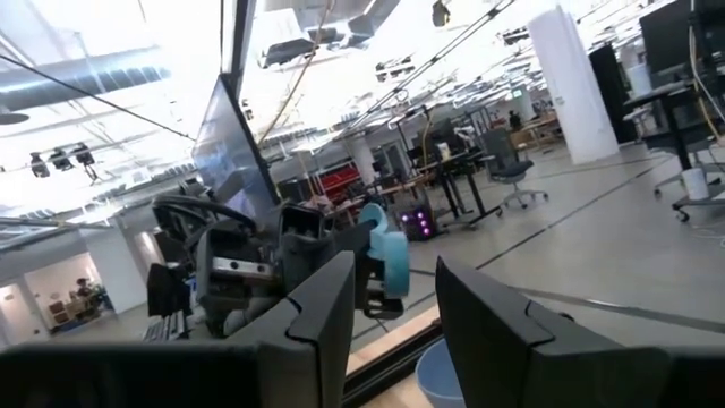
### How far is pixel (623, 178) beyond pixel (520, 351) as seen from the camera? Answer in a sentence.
The range offset of pixel (623, 178) beyond pixel (520, 351) is 4.25 m.

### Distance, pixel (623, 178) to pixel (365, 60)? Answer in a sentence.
The straight-line distance between pixel (623, 178) and pixel (365, 60) is 3.71 m.

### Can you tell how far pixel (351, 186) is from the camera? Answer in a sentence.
The z-distance from the camera to pixel (351, 186) is 5.62 m.

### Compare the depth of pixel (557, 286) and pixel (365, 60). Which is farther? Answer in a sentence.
Of pixel (557, 286) and pixel (365, 60), the one sitting further away is pixel (365, 60).

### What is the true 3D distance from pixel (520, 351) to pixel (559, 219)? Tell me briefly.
Straight-line distance, pixel (520, 351) to pixel (559, 219): 4.31 m.

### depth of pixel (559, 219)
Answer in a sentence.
Seen from the camera, pixel (559, 219) lies at a depth of 3.86 m.

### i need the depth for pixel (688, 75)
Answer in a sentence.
Pixel (688, 75) is at a depth of 2.38 m.

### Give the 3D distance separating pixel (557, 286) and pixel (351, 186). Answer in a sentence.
Pixel (351, 186) lies at a distance from pixel (557, 286) of about 3.53 m.

